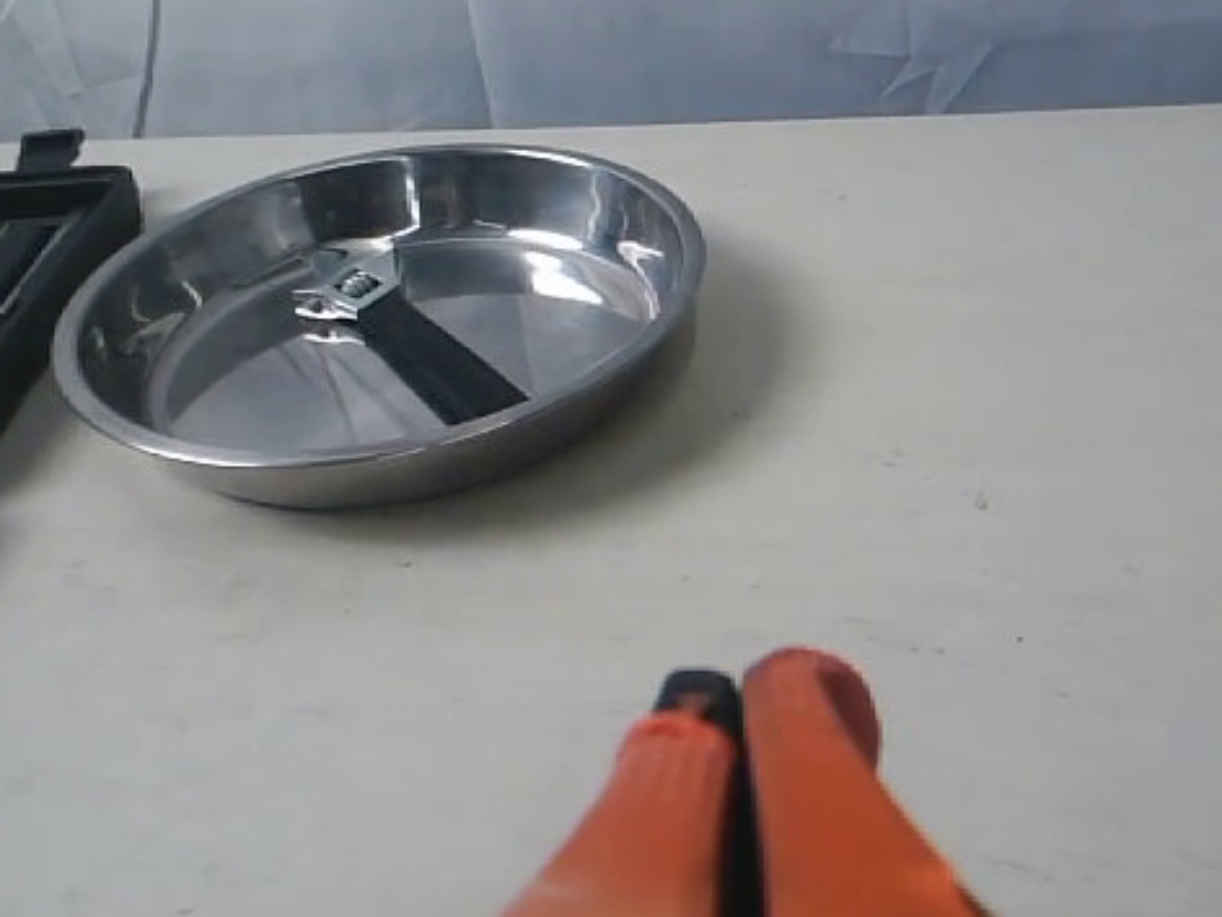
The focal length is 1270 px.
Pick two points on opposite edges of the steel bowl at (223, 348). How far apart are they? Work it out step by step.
True size ≈ 21.3 cm
Edge pixels: (64, 391), (701, 264)
Apparent size = √((701 − 64)² + (391 − 264)²) = 650 px
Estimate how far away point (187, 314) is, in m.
0.503
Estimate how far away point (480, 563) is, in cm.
39.2
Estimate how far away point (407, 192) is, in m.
0.558
